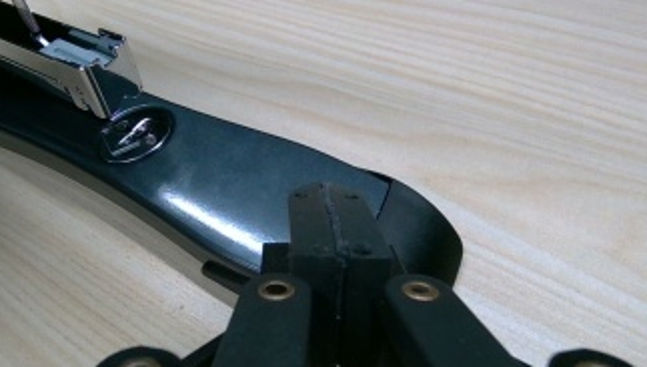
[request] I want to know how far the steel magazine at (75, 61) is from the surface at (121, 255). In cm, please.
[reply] About 6.0 cm.
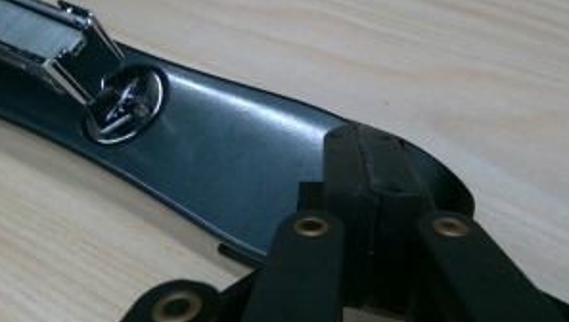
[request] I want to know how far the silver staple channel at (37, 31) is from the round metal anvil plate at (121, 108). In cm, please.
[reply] About 3.0 cm.
